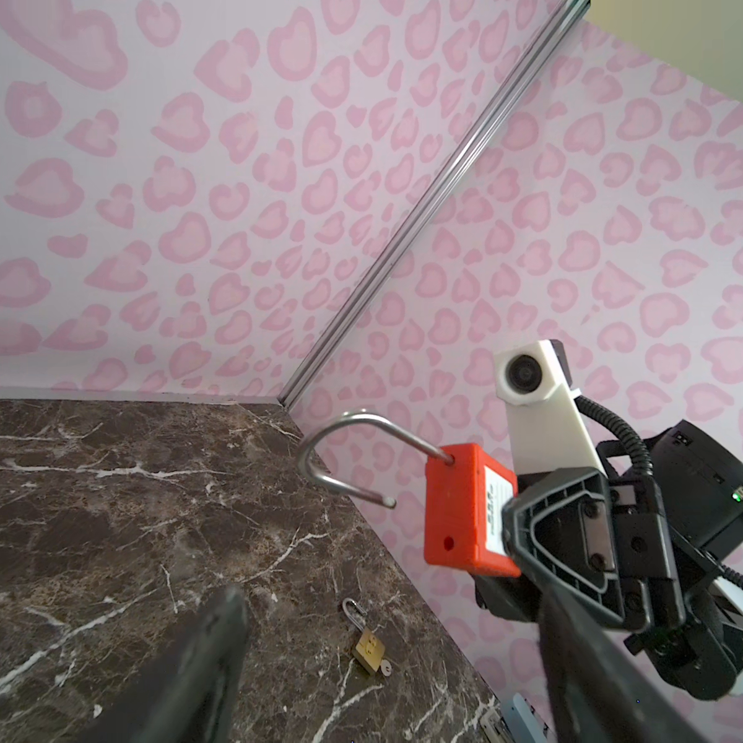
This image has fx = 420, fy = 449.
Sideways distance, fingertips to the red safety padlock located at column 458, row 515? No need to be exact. right by 25mm
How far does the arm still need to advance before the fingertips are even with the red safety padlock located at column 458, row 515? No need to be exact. ~45mm
